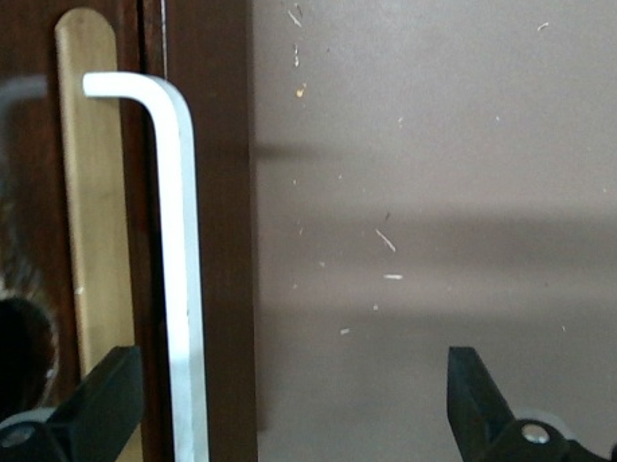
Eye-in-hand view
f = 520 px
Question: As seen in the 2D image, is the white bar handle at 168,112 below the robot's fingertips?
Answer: no

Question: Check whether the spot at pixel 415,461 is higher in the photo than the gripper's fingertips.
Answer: no

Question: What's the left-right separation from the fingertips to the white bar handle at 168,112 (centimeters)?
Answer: 3.8 to the left

